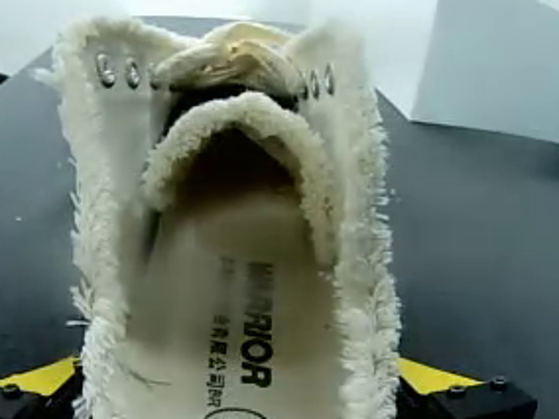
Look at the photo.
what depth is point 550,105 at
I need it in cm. Roughly 35.8 centimetres.
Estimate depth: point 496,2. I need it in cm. Looks like 28.8 centimetres.
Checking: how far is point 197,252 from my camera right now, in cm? It's 13.4 centimetres away.
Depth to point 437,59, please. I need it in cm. Roughly 31.7 centimetres.
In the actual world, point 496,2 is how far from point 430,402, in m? Straight line: 0.340 metres.
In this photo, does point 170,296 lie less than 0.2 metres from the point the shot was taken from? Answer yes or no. Yes
